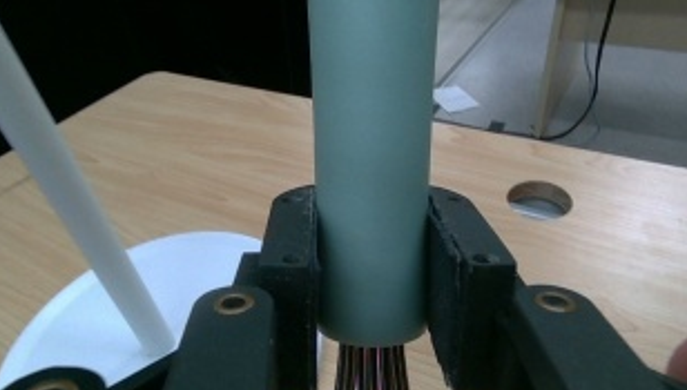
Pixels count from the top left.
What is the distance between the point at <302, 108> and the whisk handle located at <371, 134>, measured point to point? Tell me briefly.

Looks like 483 millimeters.

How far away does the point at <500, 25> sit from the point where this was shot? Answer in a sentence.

I'd say 2332 millimeters.

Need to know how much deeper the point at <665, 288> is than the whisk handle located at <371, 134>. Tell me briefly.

Looks like 228 millimeters.

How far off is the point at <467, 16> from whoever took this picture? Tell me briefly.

2465 millimeters from the camera.

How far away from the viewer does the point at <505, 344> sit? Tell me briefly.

About 74 millimeters from the camera.

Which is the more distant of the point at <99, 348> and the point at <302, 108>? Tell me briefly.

the point at <302, 108>

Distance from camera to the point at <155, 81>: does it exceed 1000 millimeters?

No

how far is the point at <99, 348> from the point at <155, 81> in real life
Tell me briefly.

About 447 millimeters, straight-line.

